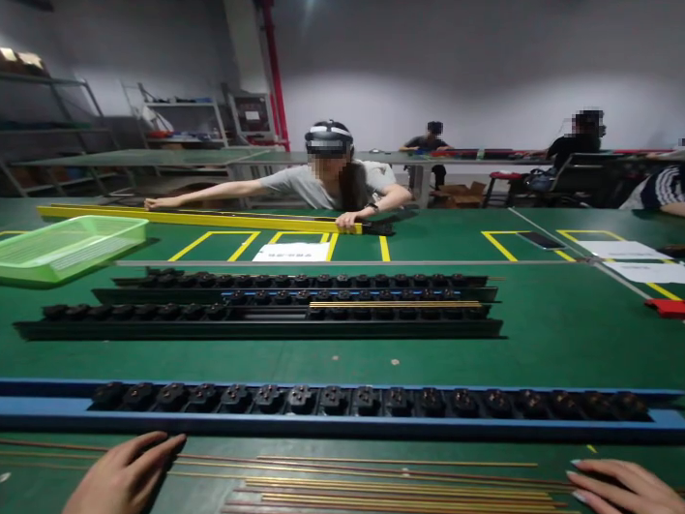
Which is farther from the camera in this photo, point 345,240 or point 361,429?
point 345,240

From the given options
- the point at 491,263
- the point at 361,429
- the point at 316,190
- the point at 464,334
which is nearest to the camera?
the point at 361,429

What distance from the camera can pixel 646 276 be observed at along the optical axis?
0.771m

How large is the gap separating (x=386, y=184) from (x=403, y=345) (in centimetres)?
98.3

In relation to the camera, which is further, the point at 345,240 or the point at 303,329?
the point at 345,240

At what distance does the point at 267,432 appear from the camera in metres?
0.402

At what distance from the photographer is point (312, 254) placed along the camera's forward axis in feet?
3.120

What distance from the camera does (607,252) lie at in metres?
0.931

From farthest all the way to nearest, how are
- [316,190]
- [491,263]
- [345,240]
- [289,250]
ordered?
[316,190] > [345,240] > [289,250] > [491,263]

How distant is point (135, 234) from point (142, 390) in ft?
2.695

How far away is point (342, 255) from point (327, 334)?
0.455 meters

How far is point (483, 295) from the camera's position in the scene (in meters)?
0.653

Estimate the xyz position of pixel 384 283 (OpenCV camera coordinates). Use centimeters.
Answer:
(9.5, 7.7, 67.0)

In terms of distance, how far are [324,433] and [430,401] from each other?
14.2 centimetres

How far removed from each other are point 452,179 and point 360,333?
403.0cm

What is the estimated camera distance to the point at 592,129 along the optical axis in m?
3.098

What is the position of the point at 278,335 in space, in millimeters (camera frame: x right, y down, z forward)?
(-114, 189, 569)

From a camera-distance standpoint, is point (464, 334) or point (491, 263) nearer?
point (464, 334)

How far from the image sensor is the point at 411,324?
1.839 ft

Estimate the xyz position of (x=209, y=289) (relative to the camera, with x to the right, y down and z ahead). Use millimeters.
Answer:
(-297, 96, 717)

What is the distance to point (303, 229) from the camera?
1.119m

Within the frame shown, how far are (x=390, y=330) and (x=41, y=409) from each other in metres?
0.506

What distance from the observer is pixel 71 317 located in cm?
62.9
